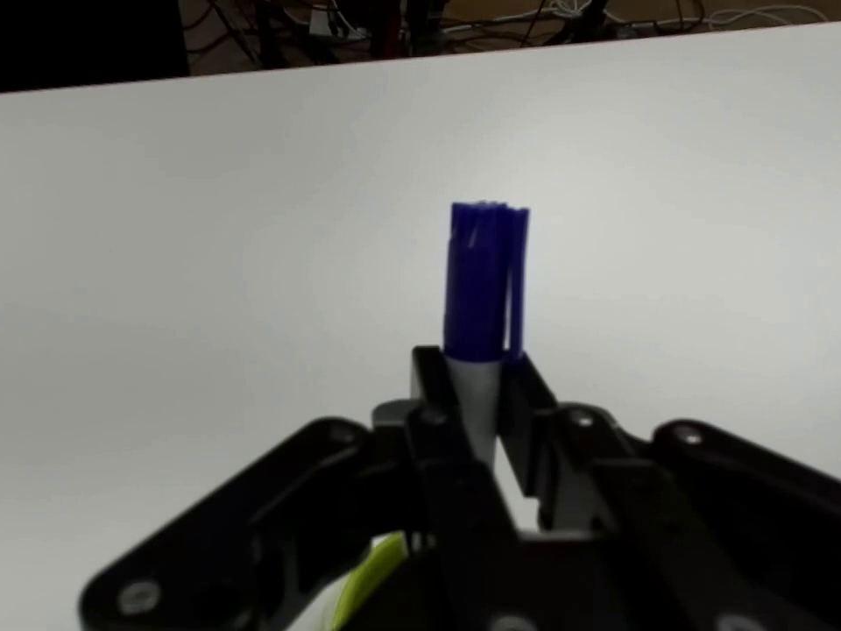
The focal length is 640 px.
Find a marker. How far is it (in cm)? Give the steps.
Pixel: (489, 224)
Opposite edges: (443, 331), (521, 335)
Size in the image = √((521 - 443)² + (335 - 331)²) = 78 px
True size ≈ 1.9 cm
Distance = focal length × true size / size in the image = 640 × 1.9 / 78 = 15.6 cm
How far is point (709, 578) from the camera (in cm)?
7.7
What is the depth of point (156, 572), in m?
0.087
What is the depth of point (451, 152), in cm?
43.2
